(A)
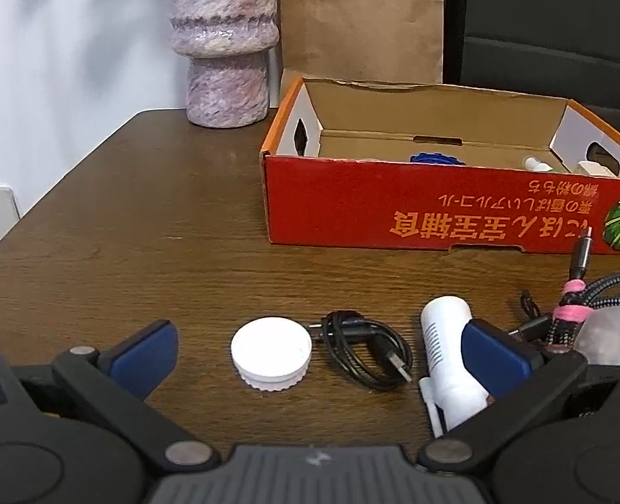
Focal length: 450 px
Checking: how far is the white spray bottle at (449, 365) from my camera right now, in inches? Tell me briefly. Estimated at 8 inches.
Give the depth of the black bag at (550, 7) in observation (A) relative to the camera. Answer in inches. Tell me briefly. About 16 inches.
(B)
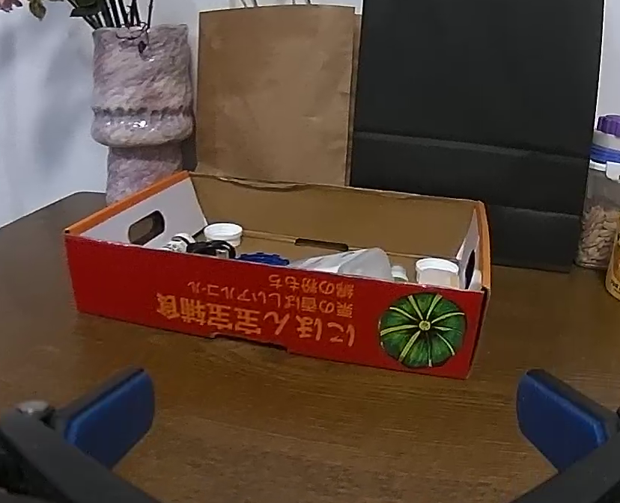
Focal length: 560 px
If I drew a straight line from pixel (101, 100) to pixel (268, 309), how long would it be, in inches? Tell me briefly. I get 16 inches.
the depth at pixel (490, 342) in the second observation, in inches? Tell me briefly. Pixel (490, 342) in the second observation sits about 17 inches away.
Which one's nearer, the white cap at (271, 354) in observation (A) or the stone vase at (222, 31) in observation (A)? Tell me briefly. The white cap is the nearer one.
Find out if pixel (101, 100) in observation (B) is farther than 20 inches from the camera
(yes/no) Yes
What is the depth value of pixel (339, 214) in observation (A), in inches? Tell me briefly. Its depth is about 12 inches.
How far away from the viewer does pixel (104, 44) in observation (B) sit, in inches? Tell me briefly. 24 inches.
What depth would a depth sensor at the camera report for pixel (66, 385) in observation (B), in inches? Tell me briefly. 14 inches from the camera.
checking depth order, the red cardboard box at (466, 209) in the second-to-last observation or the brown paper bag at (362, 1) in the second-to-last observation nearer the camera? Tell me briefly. The red cardboard box is nearer the lens.
